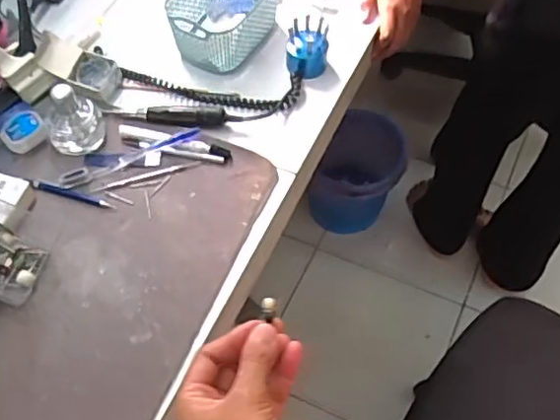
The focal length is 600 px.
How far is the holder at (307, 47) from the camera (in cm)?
85.0
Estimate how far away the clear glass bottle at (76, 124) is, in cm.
79.7
